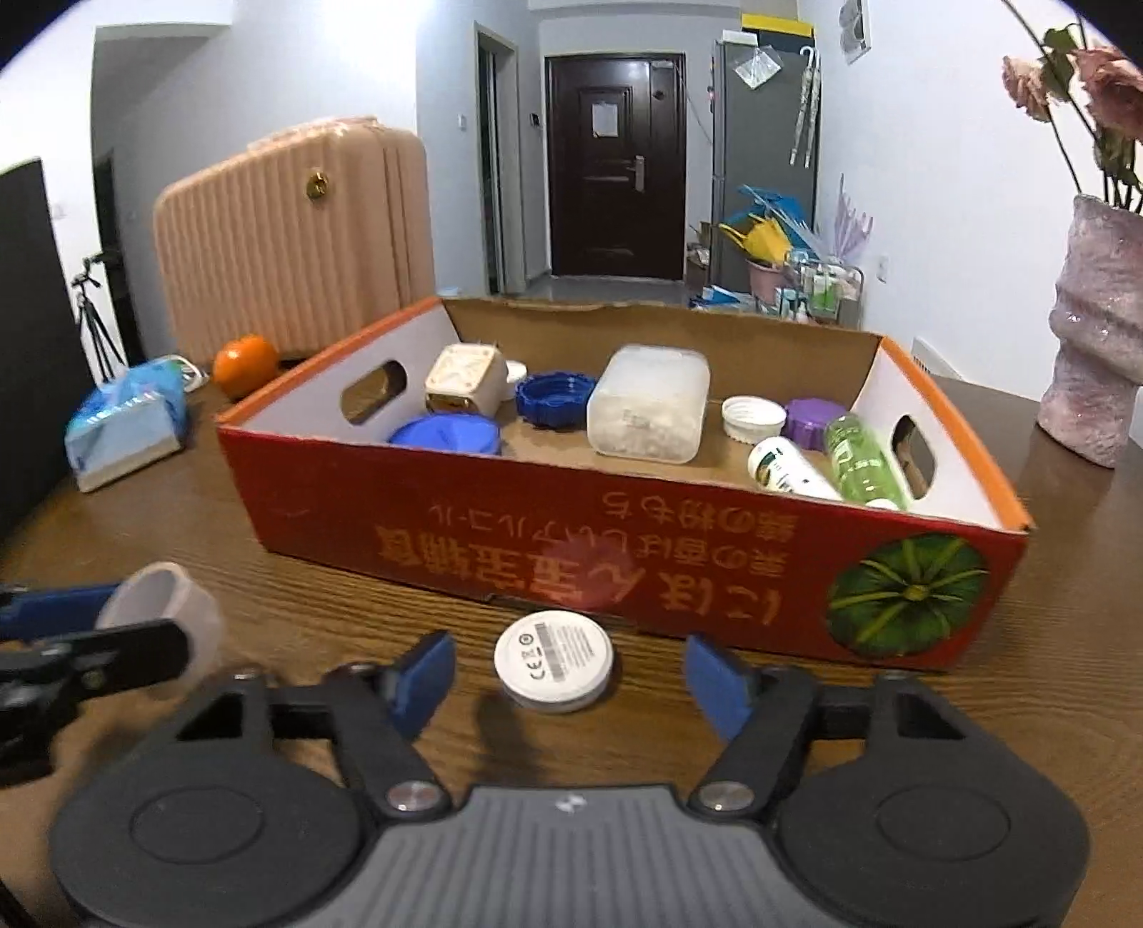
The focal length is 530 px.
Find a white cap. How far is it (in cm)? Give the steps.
Pixel: (553, 659)
Endpoints: (494, 661), (613, 661)
Span in the image = 613 - 494 = 119 px
Physical span ≈ 4.1 cm
Depth = focal length × physical span / span in the image = 530 × 4.1 / 119 = 18.3 cm
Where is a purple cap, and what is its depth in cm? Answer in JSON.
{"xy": [807, 417], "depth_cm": 30.9}
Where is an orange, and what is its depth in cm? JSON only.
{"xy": [243, 365], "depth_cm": 39.8}
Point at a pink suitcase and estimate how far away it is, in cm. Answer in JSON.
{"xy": [299, 240], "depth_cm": 39.4}
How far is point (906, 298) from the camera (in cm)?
122.4
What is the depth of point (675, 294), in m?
3.855
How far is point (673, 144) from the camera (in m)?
3.614
